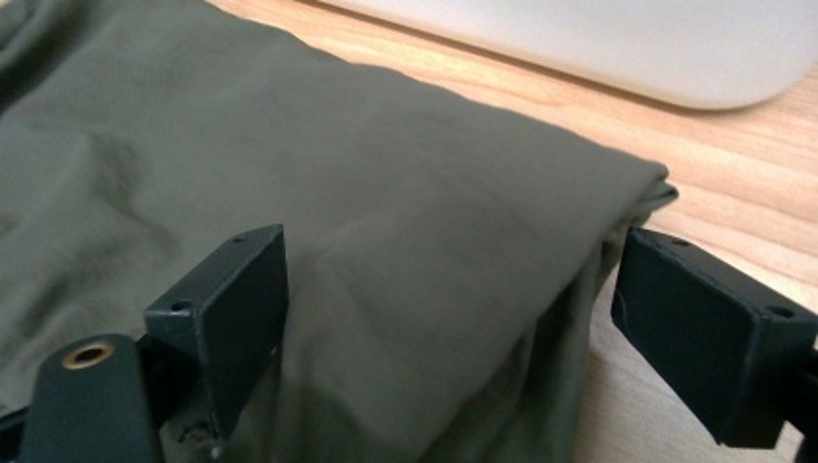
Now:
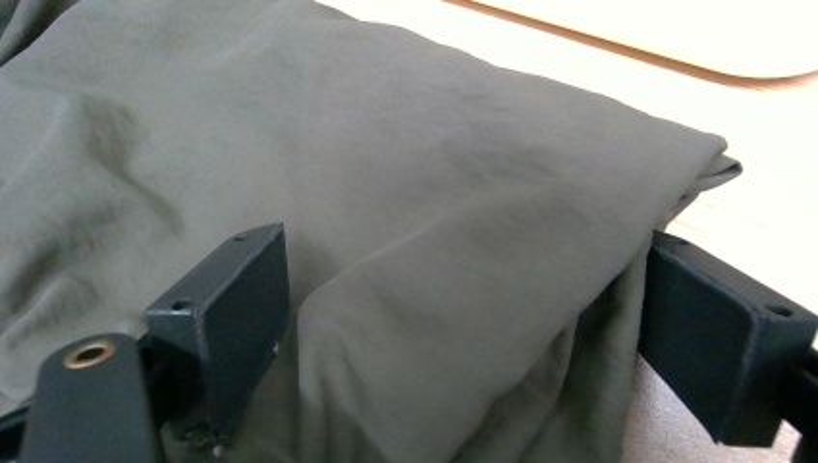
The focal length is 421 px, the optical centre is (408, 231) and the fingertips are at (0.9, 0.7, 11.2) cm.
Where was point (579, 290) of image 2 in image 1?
[534, 299]
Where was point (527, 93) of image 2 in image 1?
[495, 122]
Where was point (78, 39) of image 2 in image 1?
[85, 81]
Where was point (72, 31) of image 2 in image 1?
[80, 74]
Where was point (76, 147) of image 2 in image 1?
[84, 184]
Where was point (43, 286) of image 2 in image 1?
[54, 314]
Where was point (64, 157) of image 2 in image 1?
[73, 194]
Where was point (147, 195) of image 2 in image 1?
[150, 228]
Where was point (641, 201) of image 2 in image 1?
[587, 221]
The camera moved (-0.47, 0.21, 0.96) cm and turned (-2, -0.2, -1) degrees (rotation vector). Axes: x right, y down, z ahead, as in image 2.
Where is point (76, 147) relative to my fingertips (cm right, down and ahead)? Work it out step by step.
Same point in image 1: (84, 184)
Lens distortion: small, but the shift is too small to rely on once the turn is undone
Depth ≈ 12.9 cm
Right of the camera = (x - centre x) * depth / focal length = (76 - 408) * 12.9 / 421 = -10.2 cm
Down from the camera = (y - centre y) * depth / focal length = (147 - 231) * 12.9 / 421 = -2.6 cm
From the fingertips = (right, down, depth) - fingertips = (-10.2, -2.6, 12.9) - (0.9, 0.7, 11.2) = (-11.1, -3.3, 1.7) cm
If I closed now, would that point be between the fingertips? no
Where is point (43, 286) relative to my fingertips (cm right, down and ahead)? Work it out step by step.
Same point in image 1: (54, 314)
Lens distortion: small
Corrected for the turn = (54, 314) rotated by (2, 0.2, 1) degrees = (57, 293)
Shift in x = 57 - 43 = 14 px
Pixels from centre = 57 - 408 = -351 px
Depth = (focal length * move right - pixels from centre * move ahead) / shift = (421 * (-0.47) - (-351) * 0.96) / 14 = (-197.87 - (-336.96)) / 14 = 139.09 / 14 = 9.9 cm
Right of the camera = (x - centre x) * depth / focal length = (43 - 408) * 9.9 / 421 = -8.6 cm
Down from the camera = (y - centre y) * depth / focal length = (286 - 231) * 9.9 / 421 = 1.3 cm
From the fingertips = (right, down, depth) - fingertips = (-8.6, 1.3, 9.9) - (0.9, 0.7, 11.2) = (-9.5, 0.6, -1.3) cm
If I closed now, would that point be between the fingertips? no
